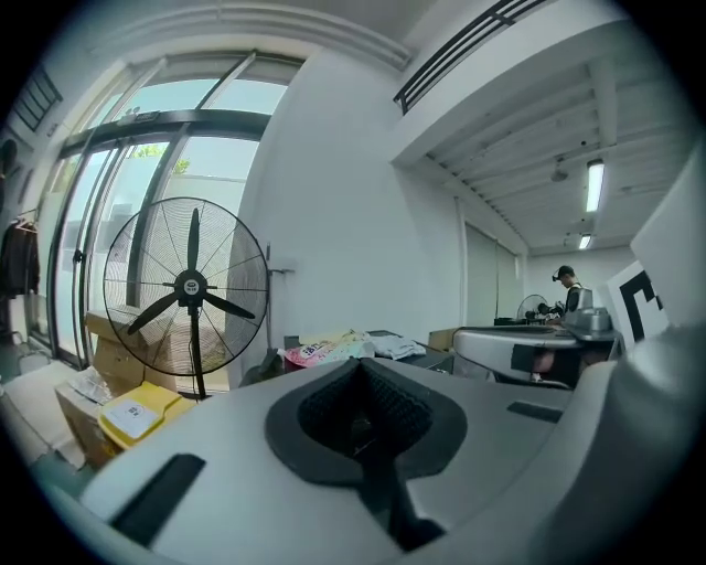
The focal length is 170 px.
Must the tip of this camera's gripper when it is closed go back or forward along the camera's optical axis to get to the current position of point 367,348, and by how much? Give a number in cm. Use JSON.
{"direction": "forward", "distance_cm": 39.7}

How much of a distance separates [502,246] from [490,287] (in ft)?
4.499

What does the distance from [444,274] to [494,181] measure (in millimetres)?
1592

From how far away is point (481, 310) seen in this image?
2395mm

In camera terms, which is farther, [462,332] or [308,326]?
[308,326]

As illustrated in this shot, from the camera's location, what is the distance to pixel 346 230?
115.9 cm

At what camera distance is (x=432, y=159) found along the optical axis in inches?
62.05

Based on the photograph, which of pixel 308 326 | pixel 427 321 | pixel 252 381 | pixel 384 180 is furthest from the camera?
pixel 427 321

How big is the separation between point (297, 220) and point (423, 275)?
1.180 m

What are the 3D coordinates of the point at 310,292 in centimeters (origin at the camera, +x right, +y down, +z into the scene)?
(-28.7, 7.1, 103.7)

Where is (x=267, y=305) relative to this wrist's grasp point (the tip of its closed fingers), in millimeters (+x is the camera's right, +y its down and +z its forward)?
(-469, 68, 698)

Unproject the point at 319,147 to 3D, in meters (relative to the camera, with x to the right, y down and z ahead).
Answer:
(-0.279, -1.041, 1.064)

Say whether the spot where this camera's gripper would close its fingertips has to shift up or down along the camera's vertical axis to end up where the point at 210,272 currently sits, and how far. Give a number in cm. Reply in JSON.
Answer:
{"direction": "up", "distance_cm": 10.0}

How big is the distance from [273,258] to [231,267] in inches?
10.38

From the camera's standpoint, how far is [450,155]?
4.754ft

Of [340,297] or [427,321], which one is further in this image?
[427,321]

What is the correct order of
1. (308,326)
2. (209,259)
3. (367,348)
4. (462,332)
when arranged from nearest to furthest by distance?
(462,332)
(367,348)
(209,259)
(308,326)

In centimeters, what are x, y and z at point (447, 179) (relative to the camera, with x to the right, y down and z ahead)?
(113.4, -127.2, 171.4)

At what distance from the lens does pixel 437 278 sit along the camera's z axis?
161.0 centimetres

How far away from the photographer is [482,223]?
2363mm

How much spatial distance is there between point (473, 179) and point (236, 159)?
2724 mm

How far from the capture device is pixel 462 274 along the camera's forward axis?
1.845 metres

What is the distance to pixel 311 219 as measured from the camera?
3.430ft

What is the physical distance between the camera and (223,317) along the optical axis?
702 mm

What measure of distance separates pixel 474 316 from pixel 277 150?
312.7 cm

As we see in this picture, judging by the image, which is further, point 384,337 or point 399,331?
point 399,331

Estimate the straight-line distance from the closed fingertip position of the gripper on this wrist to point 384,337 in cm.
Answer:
62.3
